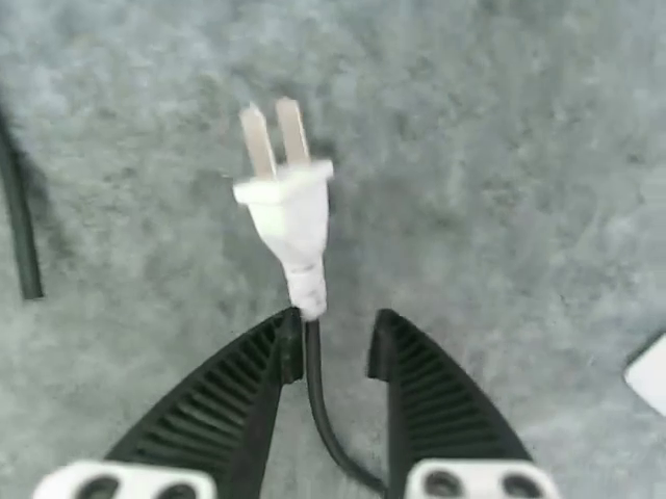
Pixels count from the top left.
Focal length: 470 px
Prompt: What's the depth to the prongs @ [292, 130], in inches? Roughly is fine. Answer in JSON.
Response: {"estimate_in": 4}

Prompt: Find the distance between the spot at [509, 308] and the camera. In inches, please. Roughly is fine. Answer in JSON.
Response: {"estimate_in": 5}

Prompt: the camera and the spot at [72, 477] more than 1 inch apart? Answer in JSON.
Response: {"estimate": true}

